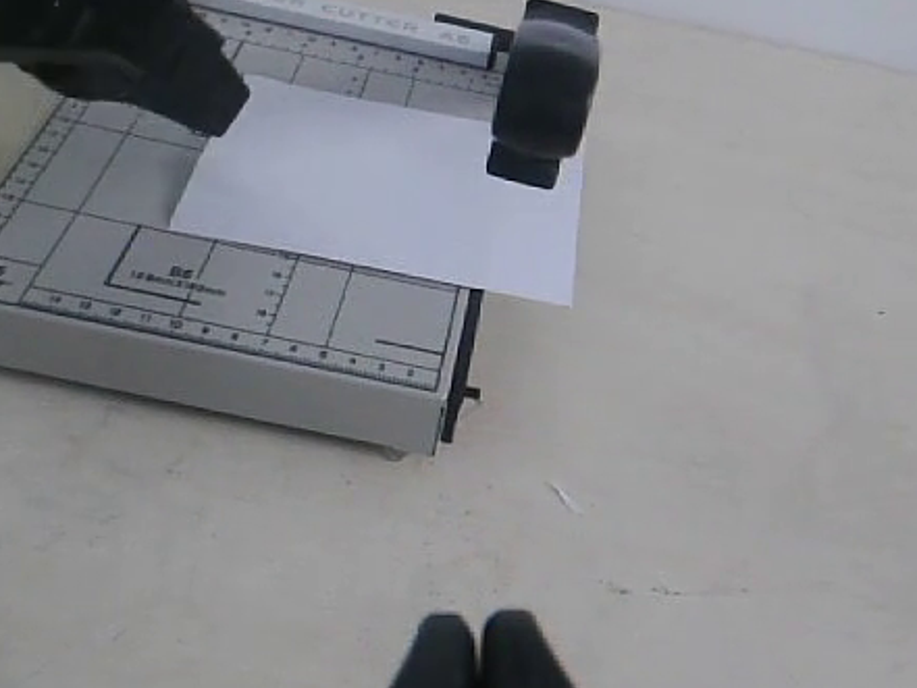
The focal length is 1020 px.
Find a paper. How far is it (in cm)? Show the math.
Position in the image: (383, 186)
Endpoints: (205, 152), (577, 224)
Apparent span = √((577 - 205)² + (224 - 152)²) = 379 px
Actual span ≈ 15.0 cm
Distance from the camera = focal length × actual span / apparent span = 1020 × 15.0 / 379 = 40.4 cm
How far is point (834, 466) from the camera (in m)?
0.40
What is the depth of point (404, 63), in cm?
47.0
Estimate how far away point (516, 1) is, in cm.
60.5
